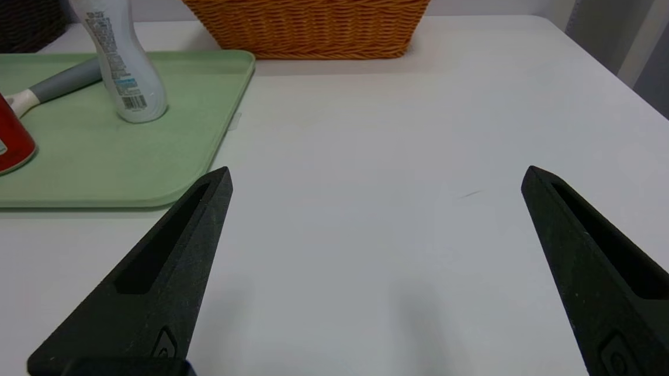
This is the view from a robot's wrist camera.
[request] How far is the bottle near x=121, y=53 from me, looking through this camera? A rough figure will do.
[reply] 32 centimetres
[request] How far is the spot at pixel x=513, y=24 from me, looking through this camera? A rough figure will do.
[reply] 54 centimetres
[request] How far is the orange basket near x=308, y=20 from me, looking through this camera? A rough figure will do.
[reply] 42 centimetres
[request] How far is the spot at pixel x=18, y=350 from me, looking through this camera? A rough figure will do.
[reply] 20 centimetres
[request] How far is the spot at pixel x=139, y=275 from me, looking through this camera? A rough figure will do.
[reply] 8 centimetres
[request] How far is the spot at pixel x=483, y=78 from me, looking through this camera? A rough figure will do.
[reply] 41 centimetres
